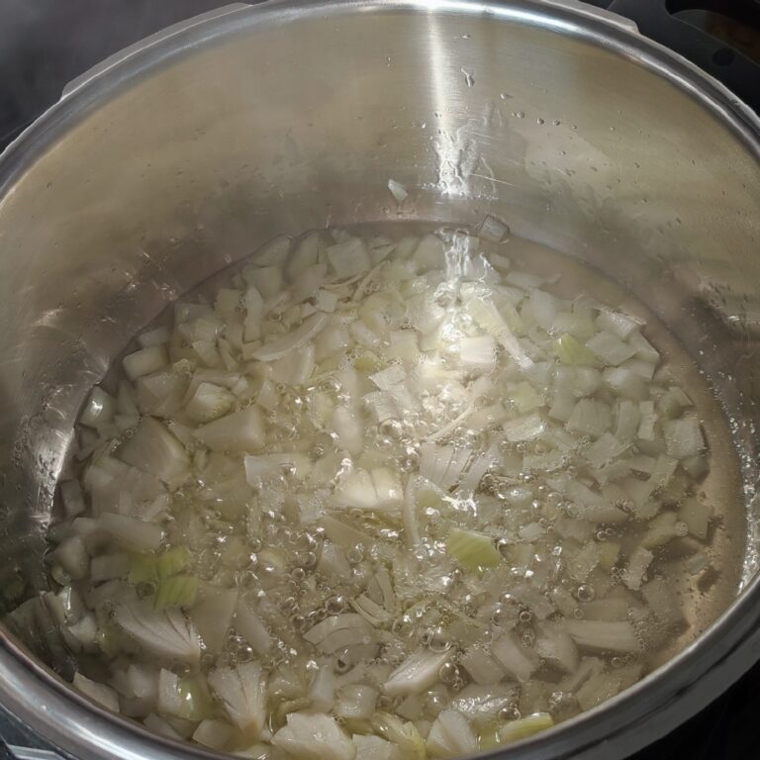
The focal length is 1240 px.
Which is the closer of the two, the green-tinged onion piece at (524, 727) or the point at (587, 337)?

the green-tinged onion piece at (524, 727)

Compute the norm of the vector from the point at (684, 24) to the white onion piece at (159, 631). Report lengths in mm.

roughly 255 mm

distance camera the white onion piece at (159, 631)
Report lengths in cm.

roughly 36.8 cm

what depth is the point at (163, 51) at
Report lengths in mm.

roughly 398 mm

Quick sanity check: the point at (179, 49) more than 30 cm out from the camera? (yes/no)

yes

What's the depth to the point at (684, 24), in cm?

roughly 40.7 cm

